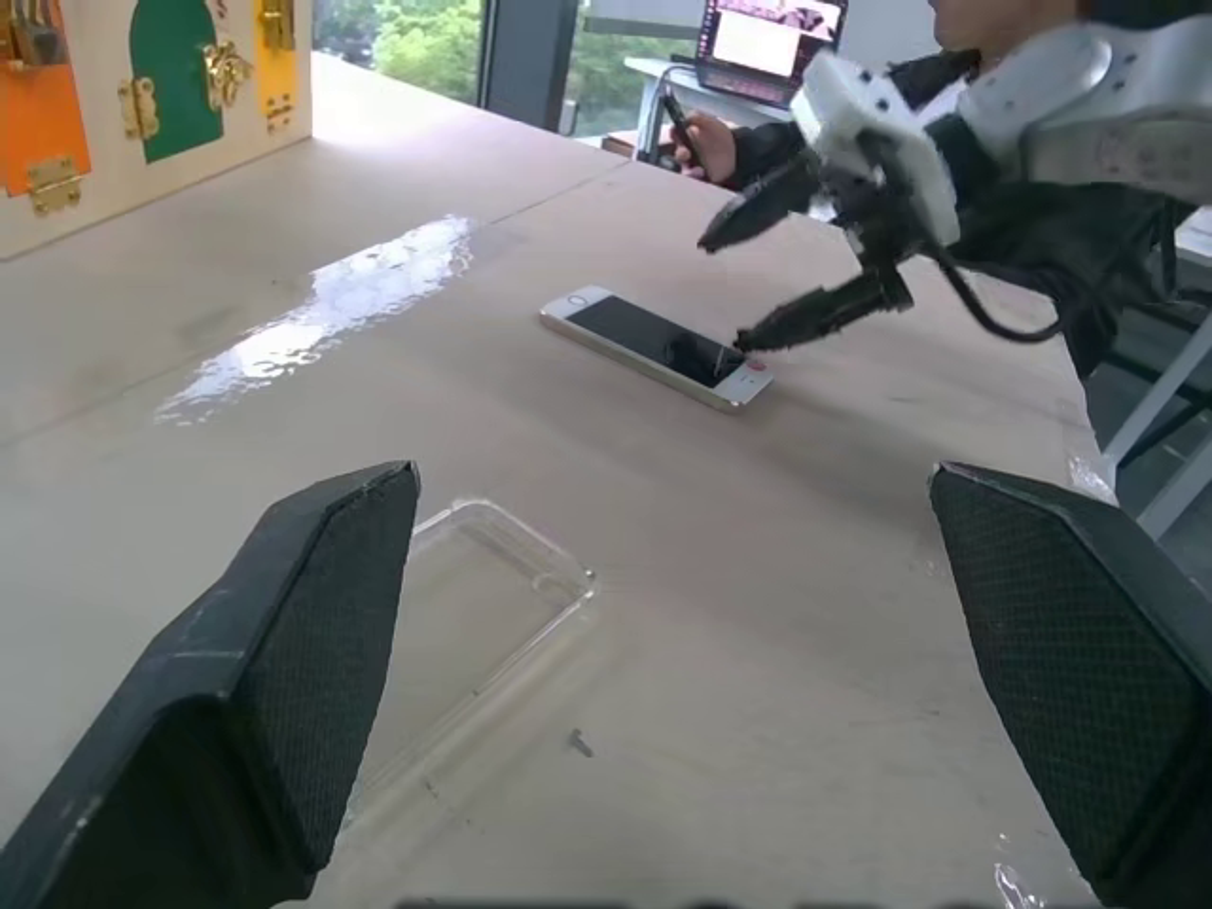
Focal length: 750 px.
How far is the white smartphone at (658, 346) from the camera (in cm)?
39.2
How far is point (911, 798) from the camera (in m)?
0.202
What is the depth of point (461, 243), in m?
0.432
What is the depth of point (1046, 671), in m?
0.075
